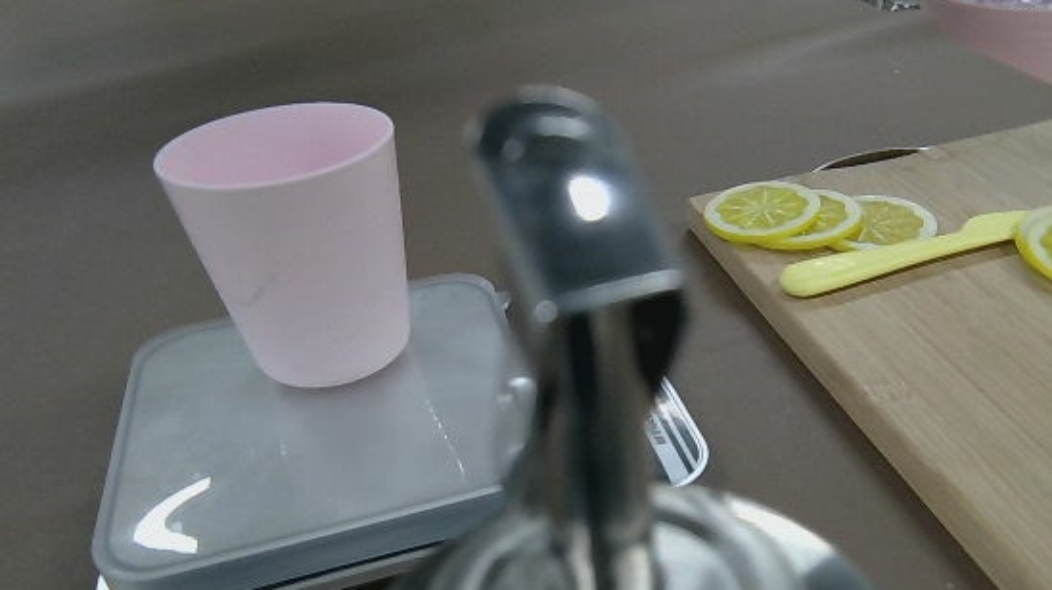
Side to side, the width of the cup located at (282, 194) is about 6.5 cm.
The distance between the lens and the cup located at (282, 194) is 26.5 cm.
